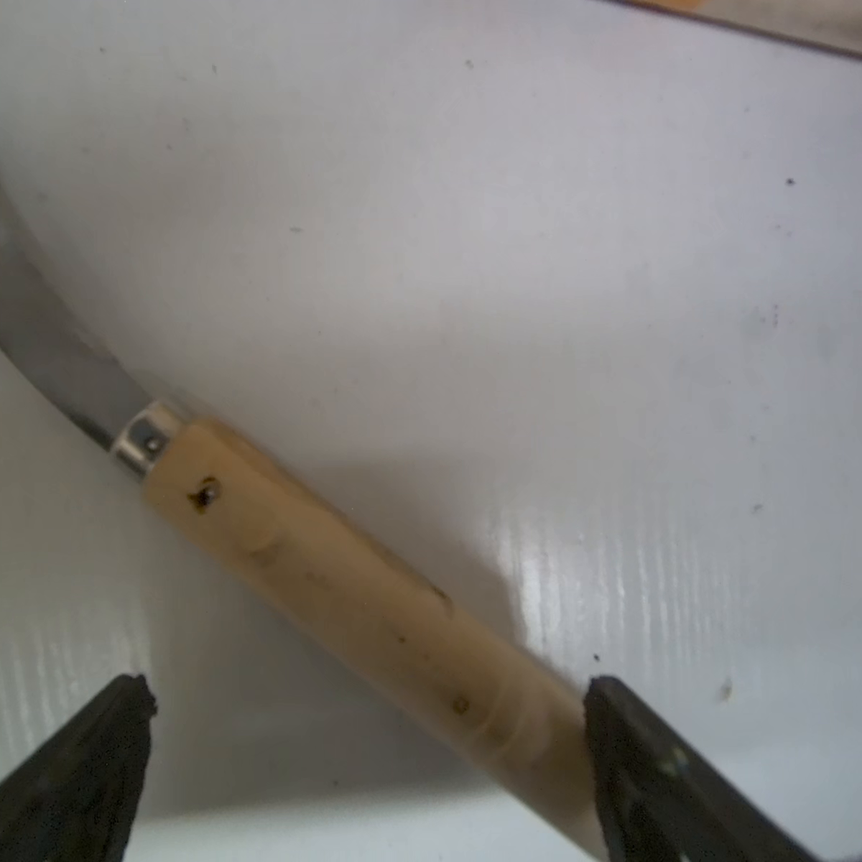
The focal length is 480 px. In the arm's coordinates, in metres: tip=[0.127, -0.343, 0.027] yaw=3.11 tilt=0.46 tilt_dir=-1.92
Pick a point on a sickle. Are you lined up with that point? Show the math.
Sickle: at (463, 680)
Where the gripper would land: (356, 659)
Offset right in the image ≈ 0.017 m
Offset up in the image ≈ 0.006 m, after correcting for the viewing angle (in raw pixels, the point is below the landing spot)
Image right, in the arm's axes = (cos(yaw), sin(yaw)) = (cos(3.11), sin(3.11)) = (-1.000, 0.032)
Image up, in the arm's axes = (-sin(yaw), cos(yaw)) = (-0.032, -1.000)
Move = offset right × image right + offset up × image up = 0.017 × (-1.000, 0.032) + 0.006 × (-0.032, -1.000) = (-0.017, -0.005) m
New position = tip + move = (0.127, -0.343) + (-0.017, -0.005) = (0.110, -0.348) m
Distance to move = √((-0.017)² + (-0.005)²) = 0.018 m
Lined up (within 0.02 m)? 0.018 < 0.02, so yes
